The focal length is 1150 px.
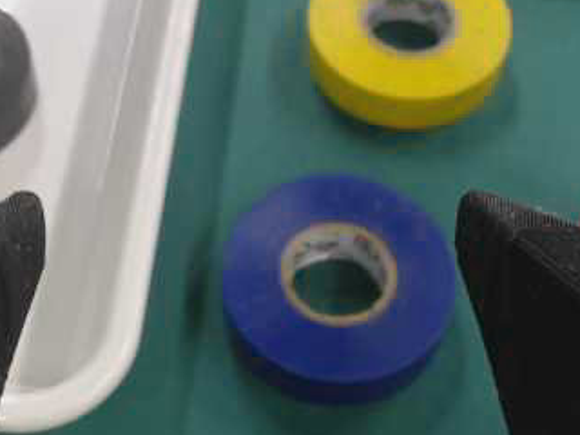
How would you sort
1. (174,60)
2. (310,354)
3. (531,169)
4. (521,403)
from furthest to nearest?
(531,169) > (174,60) > (310,354) > (521,403)

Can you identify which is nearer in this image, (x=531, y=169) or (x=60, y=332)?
(x=60, y=332)

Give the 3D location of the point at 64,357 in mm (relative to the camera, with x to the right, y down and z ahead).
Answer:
(-72, 45, 367)

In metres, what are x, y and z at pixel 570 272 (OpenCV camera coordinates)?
(0.029, 0.006, 0.122)

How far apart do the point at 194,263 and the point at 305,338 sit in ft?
0.18

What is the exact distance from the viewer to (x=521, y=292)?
0.14 meters

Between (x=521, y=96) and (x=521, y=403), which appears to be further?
(x=521, y=96)

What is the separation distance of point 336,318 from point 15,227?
8.58 inches

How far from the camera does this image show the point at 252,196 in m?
0.40

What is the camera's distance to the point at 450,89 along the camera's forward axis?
410mm

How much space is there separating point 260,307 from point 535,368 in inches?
8.90

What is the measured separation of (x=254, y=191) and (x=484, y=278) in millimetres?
259

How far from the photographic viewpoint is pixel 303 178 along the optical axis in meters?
0.39

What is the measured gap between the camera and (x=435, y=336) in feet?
1.17

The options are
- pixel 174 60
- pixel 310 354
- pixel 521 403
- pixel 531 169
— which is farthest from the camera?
pixel 531 169

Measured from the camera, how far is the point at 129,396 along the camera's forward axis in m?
0.36

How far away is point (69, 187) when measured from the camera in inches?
15.79

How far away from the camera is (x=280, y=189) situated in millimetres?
386

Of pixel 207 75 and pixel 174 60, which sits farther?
pixel 207 75

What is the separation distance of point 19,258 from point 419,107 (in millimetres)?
275

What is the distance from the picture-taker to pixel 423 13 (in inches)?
17.39

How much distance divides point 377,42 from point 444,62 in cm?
2.5

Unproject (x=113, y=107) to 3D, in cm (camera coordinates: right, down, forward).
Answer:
(-6.5, -4.0, 42.1)
